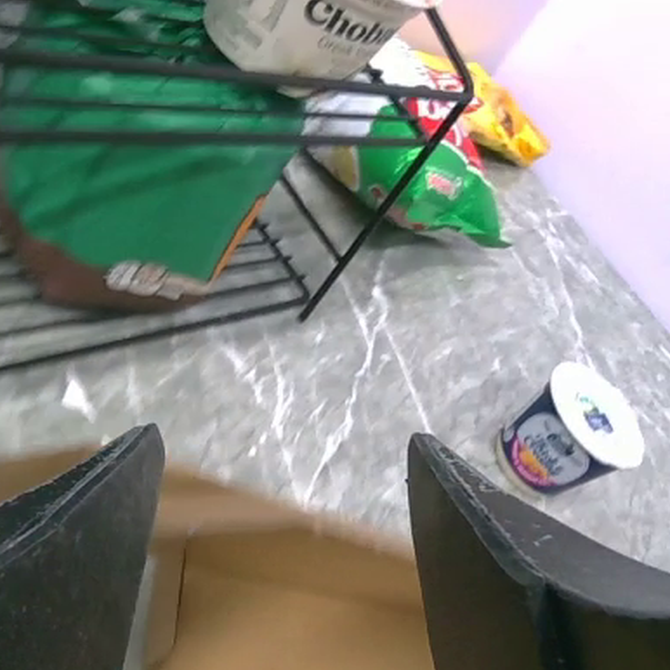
Gripper shoves the yogurt cup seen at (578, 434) sideways, camera view: which way does it go, right or left? Answer: right
Is the statement 'the yogurt cup is to the left of the gripper, as the camera sees it' false or true? Answer: false
